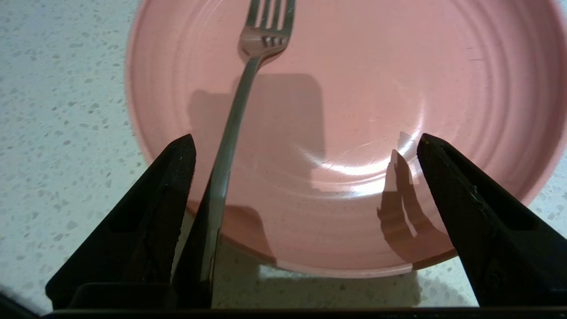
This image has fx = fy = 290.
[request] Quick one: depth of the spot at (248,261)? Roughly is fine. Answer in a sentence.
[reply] In this image, the depth of the spot at (248,261) is roughly 14 cm.
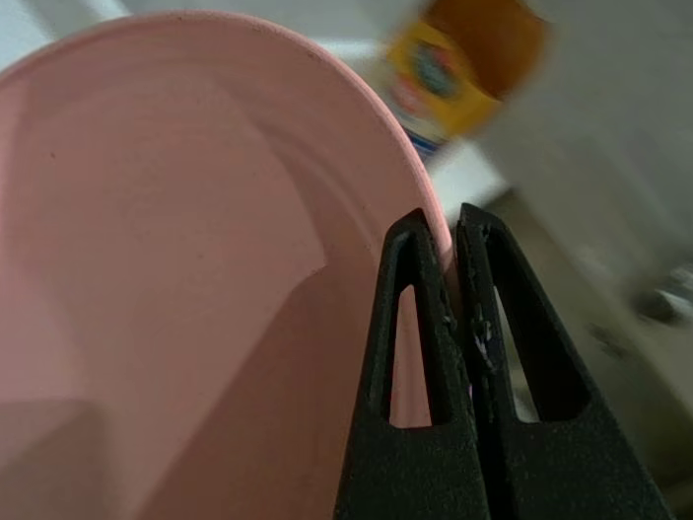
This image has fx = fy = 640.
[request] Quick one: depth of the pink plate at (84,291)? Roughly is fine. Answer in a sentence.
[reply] In this image, the depth of the pink plate at (84,291) is roughly 20 cm.
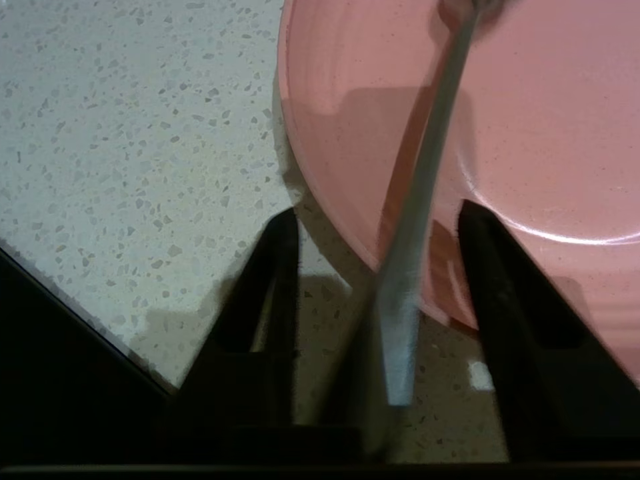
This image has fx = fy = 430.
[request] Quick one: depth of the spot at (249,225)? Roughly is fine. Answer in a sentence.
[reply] In this image, the depth of the spot at (249,225) is roughly 16 cm.
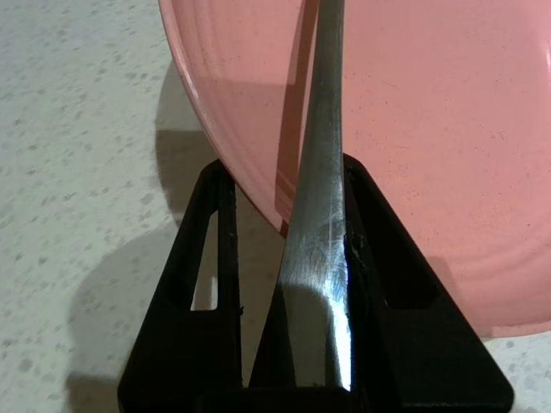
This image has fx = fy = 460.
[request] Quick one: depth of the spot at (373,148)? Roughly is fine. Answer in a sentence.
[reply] In this image, the depth of the spot at (373,148) is roughly 15 cm.
